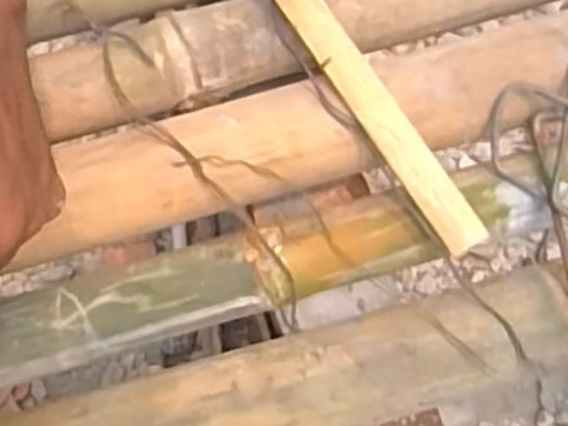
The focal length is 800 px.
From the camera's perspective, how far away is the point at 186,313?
18.37 inches

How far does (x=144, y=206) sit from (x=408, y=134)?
0.159 meters

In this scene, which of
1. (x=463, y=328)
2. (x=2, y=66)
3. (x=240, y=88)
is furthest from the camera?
(x=240, y=88)

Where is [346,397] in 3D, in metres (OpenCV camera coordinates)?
(0.034, 0.101, 0.445)

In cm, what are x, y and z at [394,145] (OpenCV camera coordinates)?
(6.3, -3.8, 45.6)

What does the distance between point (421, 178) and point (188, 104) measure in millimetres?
153

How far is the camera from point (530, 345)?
44.8cm

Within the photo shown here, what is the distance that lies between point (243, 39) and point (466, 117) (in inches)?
5.65

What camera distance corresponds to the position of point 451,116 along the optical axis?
47.0cm

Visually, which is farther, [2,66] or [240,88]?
[240,88]

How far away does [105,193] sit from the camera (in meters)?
0.464

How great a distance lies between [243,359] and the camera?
18.14 inches

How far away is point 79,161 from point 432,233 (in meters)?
0.210

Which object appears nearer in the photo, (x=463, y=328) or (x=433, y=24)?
(x=463, y=328)

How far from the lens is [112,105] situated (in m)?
0.484

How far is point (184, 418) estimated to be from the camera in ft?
1.454

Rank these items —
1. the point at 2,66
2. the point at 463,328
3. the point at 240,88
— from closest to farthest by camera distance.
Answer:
the point at 2,66 < the point at 463,328 < the point at 240,88

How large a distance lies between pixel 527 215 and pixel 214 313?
0.632ft

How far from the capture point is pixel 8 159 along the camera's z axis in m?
0.290

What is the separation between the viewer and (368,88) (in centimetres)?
46.0

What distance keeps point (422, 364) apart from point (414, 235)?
7.4cm

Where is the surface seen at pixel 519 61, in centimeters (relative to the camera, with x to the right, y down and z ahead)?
(13.7, -8.8, 46.8)
